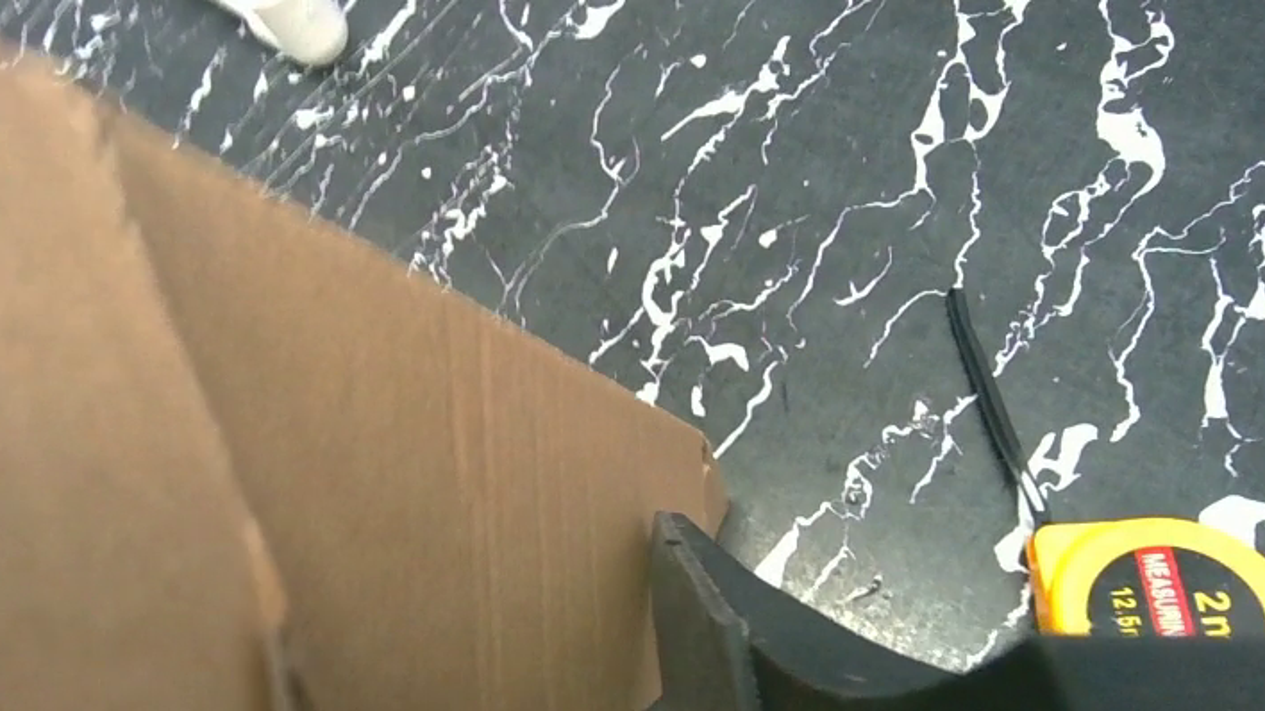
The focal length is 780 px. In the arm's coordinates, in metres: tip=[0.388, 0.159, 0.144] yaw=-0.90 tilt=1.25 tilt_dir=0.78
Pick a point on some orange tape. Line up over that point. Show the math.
Orange tape: pixel (1171, 579)
Where the gripper would land: (649, 614)
Error right in the image ≈ 0.144 m
Error up in the image ≈ -0.002 m
Image right, in the arm's axes = (cos(yaw), sin(yaw)) = (cos(-0.90), sin(-0.90)) = (0.622, -0.783)
Image up, in the arm's axes = (-sin(yaw), cos(yaw)) = (0.783, 0.622)
Move = error right × image right + error up × image up = 0.144 × (0.622, -0.783) + (-0.002) × (0.783, 0.622) = (0.088, -0.114) m
New position = tip + move = (0.388, 0.159) + (0.088, -0.114) = (0.476, 0.045) m
Distance to move = √(0.088² + (-0.114)²) = 0.144 m
Lined up to begin with (within 0.02 m)? 0.144 ≥ 0.02, so no
